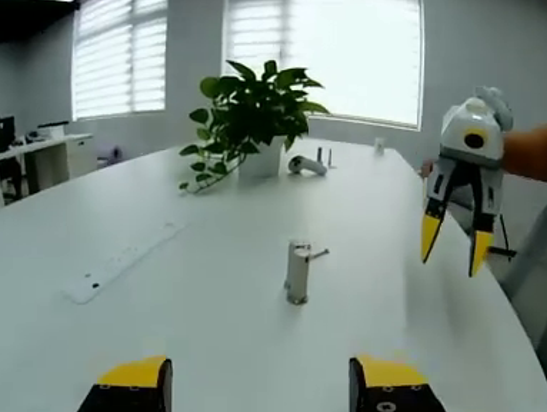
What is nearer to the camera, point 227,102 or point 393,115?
point 227,102

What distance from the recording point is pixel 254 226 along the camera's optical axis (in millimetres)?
564

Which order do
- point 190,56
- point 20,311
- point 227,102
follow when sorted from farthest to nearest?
point 190,56 > point 227,102 > point 20,311

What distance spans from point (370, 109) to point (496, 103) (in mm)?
2223

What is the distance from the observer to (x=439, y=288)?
1.250 ft

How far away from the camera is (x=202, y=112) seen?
2.757ft

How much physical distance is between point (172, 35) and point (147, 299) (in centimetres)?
299.7

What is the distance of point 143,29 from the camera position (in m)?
2.686

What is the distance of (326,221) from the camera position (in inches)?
23.85

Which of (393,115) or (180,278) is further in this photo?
(393,115)

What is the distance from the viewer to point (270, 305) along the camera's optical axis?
34.2cm

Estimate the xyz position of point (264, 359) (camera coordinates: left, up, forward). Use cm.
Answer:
(0.7, -14.5, 26.0)

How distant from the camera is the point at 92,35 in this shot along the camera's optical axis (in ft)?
9.478

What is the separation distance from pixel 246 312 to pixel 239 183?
0.551 meters

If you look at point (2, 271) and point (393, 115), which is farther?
point (393, 115)

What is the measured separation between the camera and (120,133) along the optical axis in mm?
3086

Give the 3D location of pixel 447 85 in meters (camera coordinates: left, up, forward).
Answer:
(-1.377, 0.970, 1.961)

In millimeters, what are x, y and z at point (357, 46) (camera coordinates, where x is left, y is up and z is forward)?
(-696, 1305, 2155)

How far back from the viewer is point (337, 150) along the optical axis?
5.204 feet

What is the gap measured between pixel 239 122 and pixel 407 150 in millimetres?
1864

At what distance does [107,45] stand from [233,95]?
3.200m

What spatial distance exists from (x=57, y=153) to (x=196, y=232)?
289.8 cm

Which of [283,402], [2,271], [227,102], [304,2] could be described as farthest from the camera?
[304,2]
